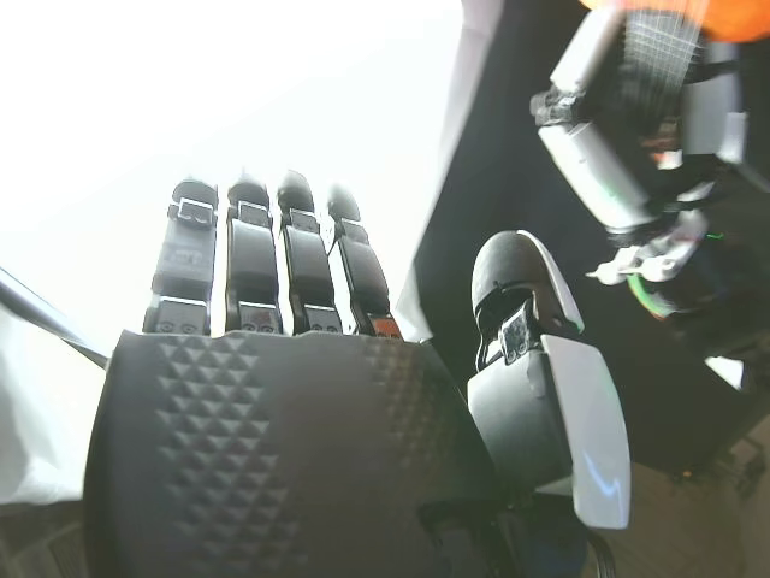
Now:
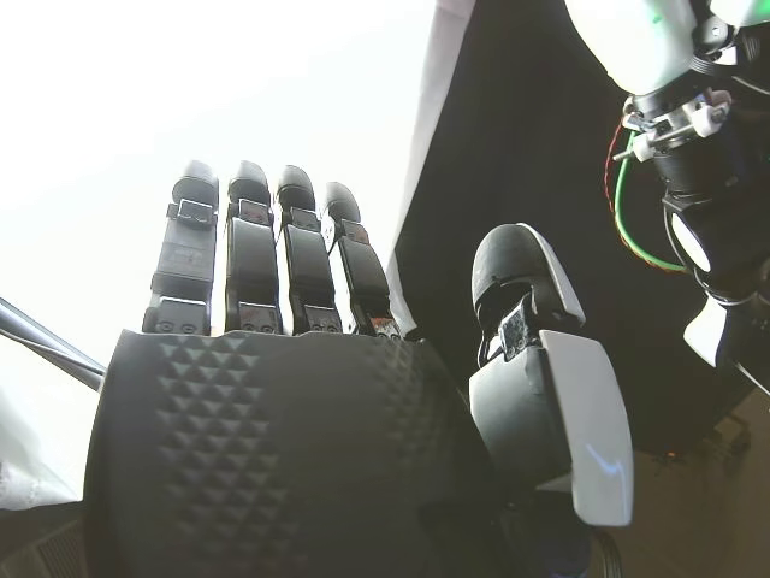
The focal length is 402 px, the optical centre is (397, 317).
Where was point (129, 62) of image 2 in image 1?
[171, 75]
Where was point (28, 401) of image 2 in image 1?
[57, 397]
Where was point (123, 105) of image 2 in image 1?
[163, 116]
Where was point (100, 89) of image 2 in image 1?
[143, 101]
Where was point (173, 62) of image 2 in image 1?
[212, 76]
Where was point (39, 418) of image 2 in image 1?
[66, 413]
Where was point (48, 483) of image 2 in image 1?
[72, 478]
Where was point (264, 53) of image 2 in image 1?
[297, 69]
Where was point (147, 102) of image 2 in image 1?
[186, 114]
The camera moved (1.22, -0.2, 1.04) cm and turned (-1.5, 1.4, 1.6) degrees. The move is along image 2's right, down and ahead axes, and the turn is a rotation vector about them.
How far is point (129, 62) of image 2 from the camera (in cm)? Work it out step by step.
Match in image 1: (171, 75)
Lens distortion: too large to triangulate
Depth ≈ 35.3 cm
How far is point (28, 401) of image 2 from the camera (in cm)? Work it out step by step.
Match in image 1: (57, 397)
Lens distortion: too large to triangulate
Depth ≈ 43.7 cm
